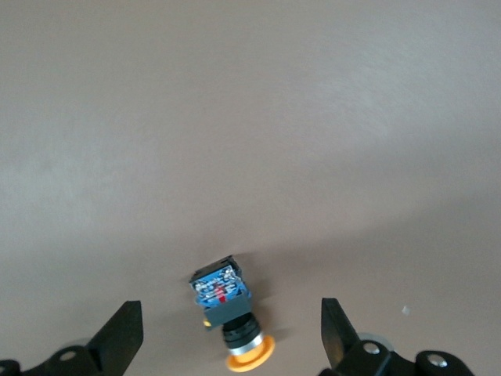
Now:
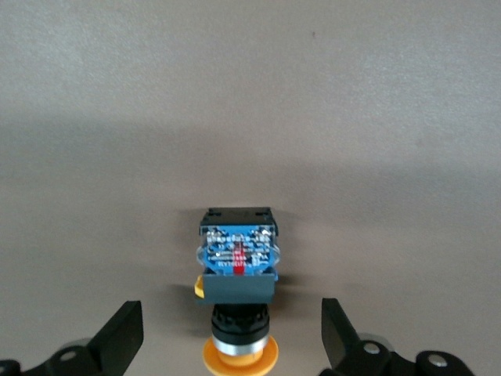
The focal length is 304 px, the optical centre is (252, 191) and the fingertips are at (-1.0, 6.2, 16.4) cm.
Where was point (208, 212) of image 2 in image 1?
[195, 273]
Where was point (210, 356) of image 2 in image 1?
[232, 362]
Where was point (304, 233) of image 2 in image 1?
[260, 260]
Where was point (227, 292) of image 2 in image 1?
[223, 316]
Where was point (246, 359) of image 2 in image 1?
[253, 353]
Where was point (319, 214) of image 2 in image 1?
[263, 245]
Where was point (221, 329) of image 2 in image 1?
[229, 340]
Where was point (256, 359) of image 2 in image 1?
[260, 351]
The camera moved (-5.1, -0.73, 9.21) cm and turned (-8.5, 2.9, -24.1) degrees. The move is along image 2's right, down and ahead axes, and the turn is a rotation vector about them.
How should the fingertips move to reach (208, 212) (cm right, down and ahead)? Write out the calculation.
In image 1: (195, 273)
Lens distortion: small
Without the rotation = (195, 273) rotated by (8.5, -2.9, 24.1) degrees = (162, 195)
Shift in x = 162 - 208 = -46 px
Pixels from centre = 162 - 252 = -90 px
Depth = (focal length · move right - pixels from centre · move ahead) / shift = (304 · (-5.1) - (-90) · 9.21) / (-46) = (-1550.4 - (-828.9)) / (-46) = -721.5 / (-46) = 15.7 cm
Right of the camera = (x - centre x) · depth / focal length = (208 - 252) · 15.7 / 304 = -2.3 cm
Down from the camera = (y - centre y) · depth / focal length = (212 - 191) · 15.7 / 304 = 1.1 cm
Offset = (right, down, depth) - fingertips = (-2.3, 1.1, 15.7) - (-1.0, 6.2, 16.4) = (-1.3, -5.1, -0.7) cm
Would closing now pinch that exact spot? no
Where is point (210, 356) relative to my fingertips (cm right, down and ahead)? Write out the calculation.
In image 1: (232, 362)
Lens distortion: small
Without the rotation = (232, 362) rotated by (8.5, -2.9, 24.1) degrees = (163, 285)
Shift in y = 285 - 356 = -71 px
Pixels from centre = 285 - 191 = 94 px
Depth = (focal length · move down - pixels from centre · move ahead) / shift = (304 · (-0.73) - 94 · 9.21) / (-71) = (-221.92 - 865.74) / (-71) = -1087.66 / (-71) = 15.3 cm
Right of the camera = (x - centre x) · depth / focal length = (210 - 252) · 15.3 / 304 = -2.1 cm
Down from the camera = (y - centre y) · depth / focal length = (356 - 191) · 15.3 / 304 = 8.3 cm
Offset = (right, down, depth) - fingertips = (-2.1, 8.3, 15.3) - (-1.0, 6.2, 16.4) = (-1.1, 2.1, -1.1) cm
Would closing now pinch that exact spot? no
